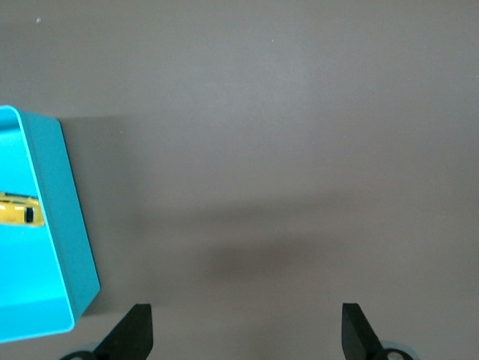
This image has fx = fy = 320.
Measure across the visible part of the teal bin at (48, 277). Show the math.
True size ≈ 32.4 cm
Opposite edges: (49, 118), (49, 334)
Apparent size = 334 - 118 = 216 px
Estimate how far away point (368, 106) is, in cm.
53.3
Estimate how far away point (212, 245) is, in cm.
56.2
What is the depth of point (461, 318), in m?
0.608
